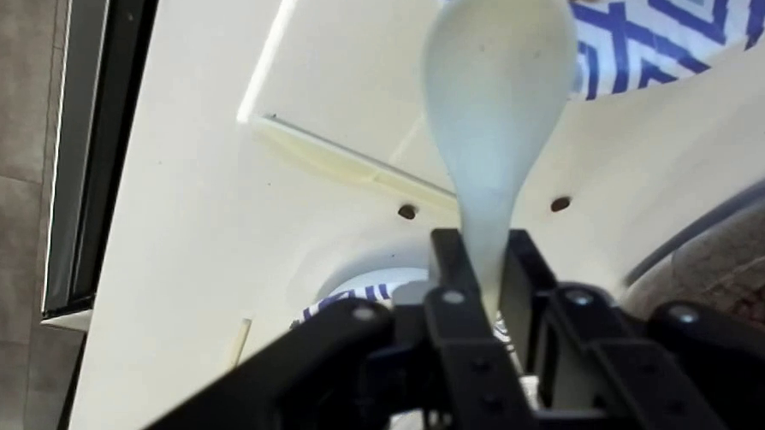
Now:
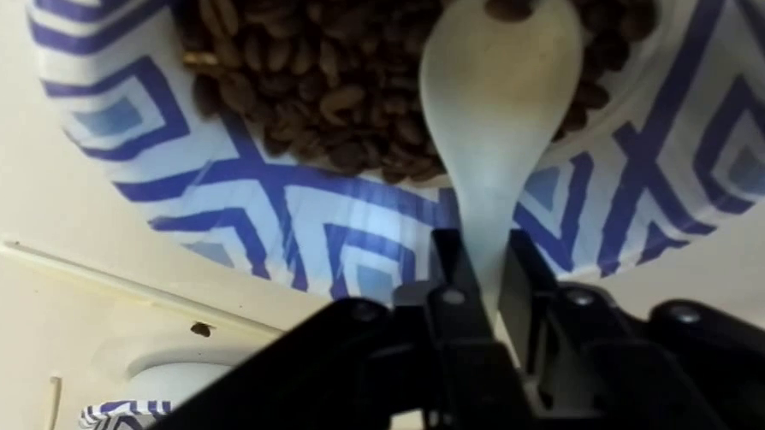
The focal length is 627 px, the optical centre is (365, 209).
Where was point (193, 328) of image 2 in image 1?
[400, 212]
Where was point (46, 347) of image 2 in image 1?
[252, 271]
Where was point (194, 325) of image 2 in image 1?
[401, 208]
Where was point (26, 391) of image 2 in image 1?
[210, 348]
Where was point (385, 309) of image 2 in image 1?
on the gripper
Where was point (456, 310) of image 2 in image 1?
on the gripper
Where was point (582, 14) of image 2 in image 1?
out of view
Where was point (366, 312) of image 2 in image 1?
on the gripper
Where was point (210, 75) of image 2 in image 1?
out of view
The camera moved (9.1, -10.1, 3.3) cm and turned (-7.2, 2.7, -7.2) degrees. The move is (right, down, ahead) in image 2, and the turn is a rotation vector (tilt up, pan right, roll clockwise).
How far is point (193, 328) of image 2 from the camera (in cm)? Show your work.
Match in image 1: (400, 212)
Lens distortion: small
With the camera's turn undone = (400, 212) rotated by (7.2, -2.7, 7.2) degrees = (375, 136)
Disparity in y = 136 − 328 = -192 px
Pixels from centre = 136 − 209 = -73 px
Depth = (focal length × move down − pixels from centre × move ahead) / disparity = (627 × (-10.1) − (-73) × 3.3) / (-192) = (-6332.7 − (-240.9)) / (-192) = -6091.8 / (-192) = 31.7 cm
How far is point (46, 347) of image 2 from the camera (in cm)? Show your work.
Match in image 1: (252, 271)
Lens distortion: small
With the camera's turn undone = (252, 271) rotated by (7.2, -2.7, 7.2) degrees = (220, 176)
Disparity in x = 220 − 46 = 174 px
Pixels from centre = 220 − 365 = -145 px
Depth = (focal length × move right − pixels from centre × move ahead) / disparity = (627 × 9.1 − (-145) × 3.3) / 174 = (5705.7 − (-478.5)) / 174 = 6184.2 / 174 = 35.5 cm
